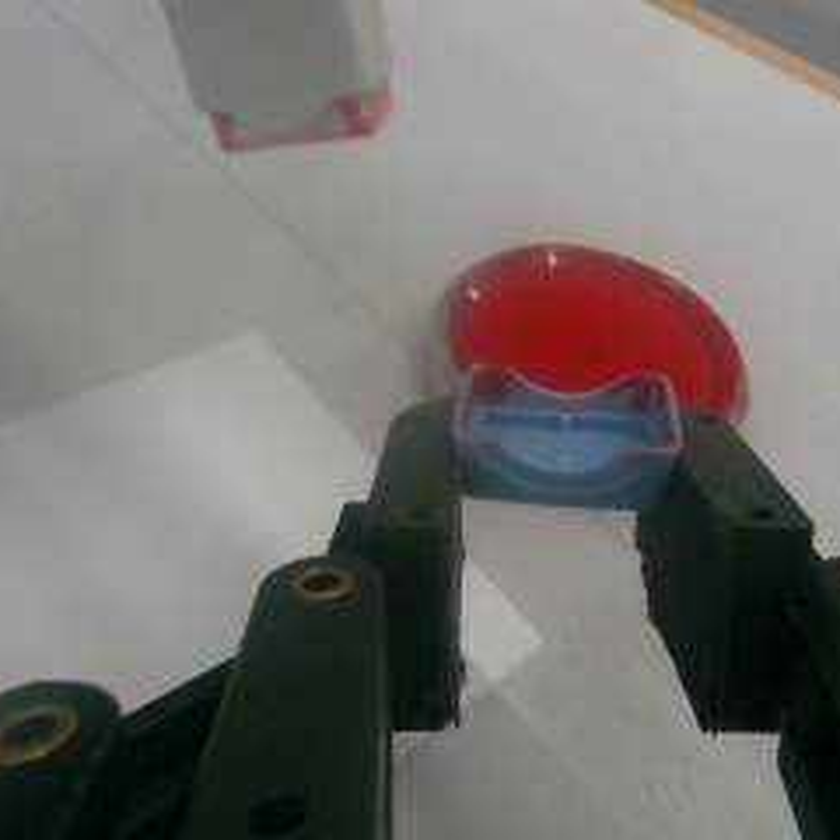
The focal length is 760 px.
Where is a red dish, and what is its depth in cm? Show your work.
Position in the image: (565, 313)
Endpoints: (449, 301), (736, 343)
Span in the image = sqrt((736 - 449)^2 + (343 - 301)^2) = 290 px
Actual span: about 7.4 cm
Depth = focal length * actual span / span in the image = 760 * 7.4 / 290 = 19.4 cm
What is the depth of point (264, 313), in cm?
19.5
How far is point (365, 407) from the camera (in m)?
0.180
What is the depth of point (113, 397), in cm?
16.8
